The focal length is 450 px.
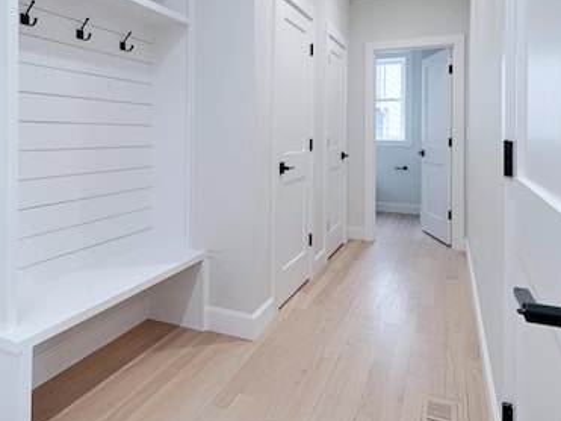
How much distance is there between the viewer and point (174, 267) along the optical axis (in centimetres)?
243

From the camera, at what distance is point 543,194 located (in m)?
0.94

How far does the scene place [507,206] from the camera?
1.46m

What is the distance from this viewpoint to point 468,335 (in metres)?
2.86

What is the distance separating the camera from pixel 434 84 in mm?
5299

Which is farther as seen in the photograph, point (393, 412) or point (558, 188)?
point (393, 412)

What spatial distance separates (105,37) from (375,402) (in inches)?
87.9

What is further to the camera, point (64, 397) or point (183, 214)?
point (183, 214)

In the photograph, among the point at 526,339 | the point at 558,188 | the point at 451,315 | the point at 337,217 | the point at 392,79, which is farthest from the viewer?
the point at 392,79

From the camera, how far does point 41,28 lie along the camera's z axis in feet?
6.30

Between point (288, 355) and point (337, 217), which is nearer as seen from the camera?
point (288, 355)

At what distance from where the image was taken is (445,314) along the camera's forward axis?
3.19m

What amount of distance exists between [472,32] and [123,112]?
2.80 metres

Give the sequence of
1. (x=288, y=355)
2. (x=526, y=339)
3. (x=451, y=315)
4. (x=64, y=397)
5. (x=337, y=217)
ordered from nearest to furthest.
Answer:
(x=526, y=339)
(x=64, y=397)
(x=288, y=355)
(x=451, y=315)
(x=337, y=217)

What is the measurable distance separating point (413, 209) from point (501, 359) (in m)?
5.54

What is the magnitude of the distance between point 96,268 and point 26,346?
791 mm

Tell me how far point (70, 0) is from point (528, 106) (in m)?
1.99

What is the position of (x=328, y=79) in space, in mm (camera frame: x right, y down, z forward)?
(439, -1224, 4185)

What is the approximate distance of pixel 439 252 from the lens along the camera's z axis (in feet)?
15.8

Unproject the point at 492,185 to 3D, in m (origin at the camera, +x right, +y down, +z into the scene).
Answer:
(0.92, -0.12, 2.08)

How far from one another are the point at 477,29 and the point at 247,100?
1724mm

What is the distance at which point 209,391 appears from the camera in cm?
217

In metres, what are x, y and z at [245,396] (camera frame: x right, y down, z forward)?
(-0.17, 0.83, 2.14)
